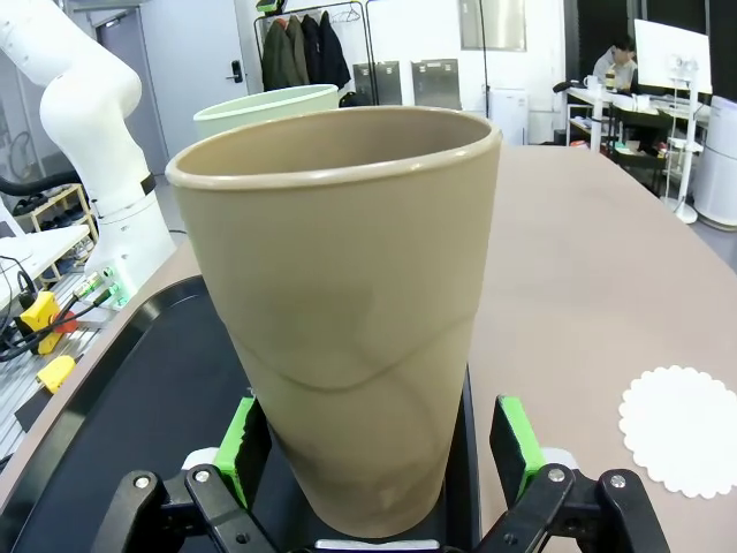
> what is distance of the point at column 158, row 210 to the camera
Answer in cm. Number only.
61
> I wonder if the point at column 122, row 439 is further away from the camera than the point at column 431, row 407.
Yep
> Is the point at column 200, row 485 at a shallower depth than the point at column 433, row 515?
Yep
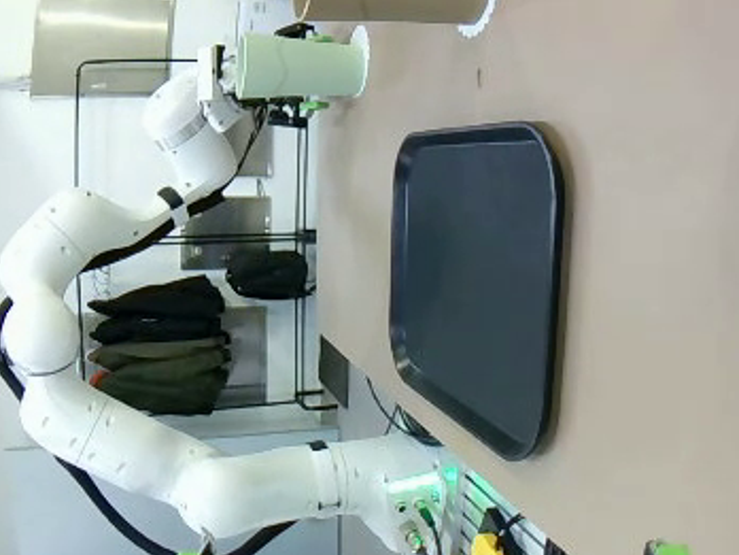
> what is distance of the point at column 495, row 305 to the camera
Answer in cm. Number only.
64
> I wonder if the point at column 58, row 405 is further away from the camera than the point at column 58, row 154.
Nope
> Is the point at column 432, row 511 at a shallower depth than the point at column 20, row 453?
Yep
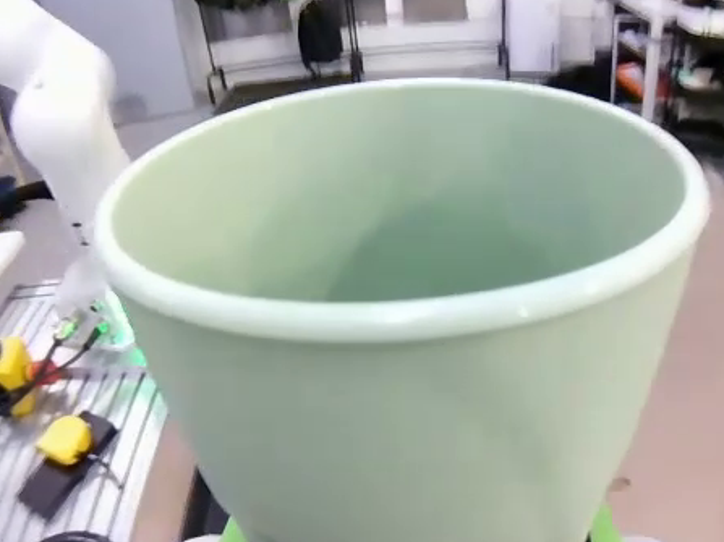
> what is distance of the point at column 292, row 186 to the camera
Answer in cm. Number only.
11
> I wonder if the point at column 650, row 474 is further away from the camera than the point at column 315, row 444.
Yep
> Is the point at column 423, row 230 at a shallower depth than the point at column 229, row 104?
Yep
